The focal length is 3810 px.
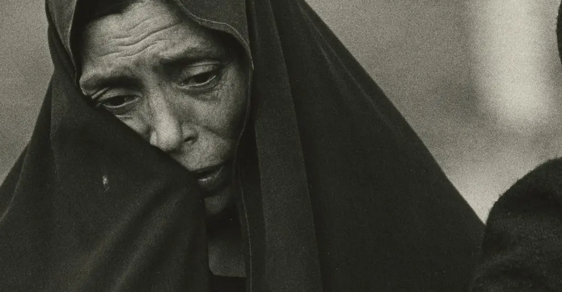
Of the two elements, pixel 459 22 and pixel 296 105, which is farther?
pixel 459 22

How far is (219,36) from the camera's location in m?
6.24

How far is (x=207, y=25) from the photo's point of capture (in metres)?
6.12

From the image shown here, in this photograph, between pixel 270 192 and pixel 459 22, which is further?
pixel 459 22

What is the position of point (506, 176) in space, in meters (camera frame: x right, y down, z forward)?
(0.96, 0.13, 16.32)

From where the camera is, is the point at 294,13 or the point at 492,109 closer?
the point at 294,13

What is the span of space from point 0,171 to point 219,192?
33.7ft

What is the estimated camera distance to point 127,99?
636cm

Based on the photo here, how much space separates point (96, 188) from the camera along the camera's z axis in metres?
6.37

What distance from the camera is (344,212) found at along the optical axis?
246 inches

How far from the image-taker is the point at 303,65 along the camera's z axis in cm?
641

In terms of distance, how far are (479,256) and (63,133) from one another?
0.73 meters

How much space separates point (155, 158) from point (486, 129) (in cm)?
1049

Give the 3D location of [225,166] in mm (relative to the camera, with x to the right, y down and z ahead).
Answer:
(-92, 34, 6353)

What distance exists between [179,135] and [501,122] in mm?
10545

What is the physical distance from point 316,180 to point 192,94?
248 millimetres

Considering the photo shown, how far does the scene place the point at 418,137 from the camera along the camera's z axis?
680cm

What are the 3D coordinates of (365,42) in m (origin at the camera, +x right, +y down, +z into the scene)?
(0.36, -0.45, 16.38)

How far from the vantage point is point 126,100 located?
20.9ft

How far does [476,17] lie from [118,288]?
35.7 ft

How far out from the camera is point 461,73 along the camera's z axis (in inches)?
663
